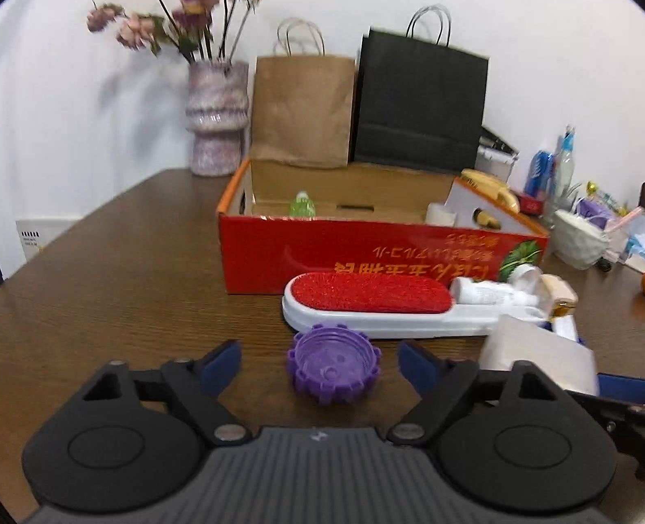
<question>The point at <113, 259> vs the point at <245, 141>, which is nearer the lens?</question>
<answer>point at <113, 259></answer>
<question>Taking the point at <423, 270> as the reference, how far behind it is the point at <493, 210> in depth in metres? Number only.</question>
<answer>0.104</answer>
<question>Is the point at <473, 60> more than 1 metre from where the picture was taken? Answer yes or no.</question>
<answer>No.</answer>
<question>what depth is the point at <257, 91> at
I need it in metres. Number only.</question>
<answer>0.553</answer>
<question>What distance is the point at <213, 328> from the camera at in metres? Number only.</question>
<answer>0.209</answer>
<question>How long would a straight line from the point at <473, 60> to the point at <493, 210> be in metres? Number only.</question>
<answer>0.345</answer>
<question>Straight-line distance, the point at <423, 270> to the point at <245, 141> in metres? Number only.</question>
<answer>0.506</answer>
